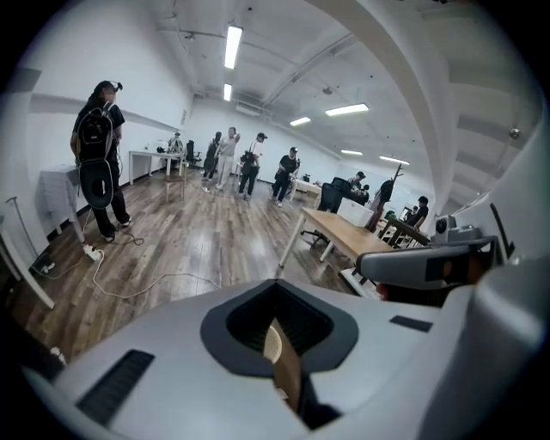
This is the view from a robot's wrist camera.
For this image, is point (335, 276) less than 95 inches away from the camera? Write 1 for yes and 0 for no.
1
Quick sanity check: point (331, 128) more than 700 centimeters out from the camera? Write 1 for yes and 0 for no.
0
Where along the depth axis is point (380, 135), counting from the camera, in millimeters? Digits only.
3412
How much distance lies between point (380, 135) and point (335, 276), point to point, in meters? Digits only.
5.14
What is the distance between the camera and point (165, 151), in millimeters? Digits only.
2058
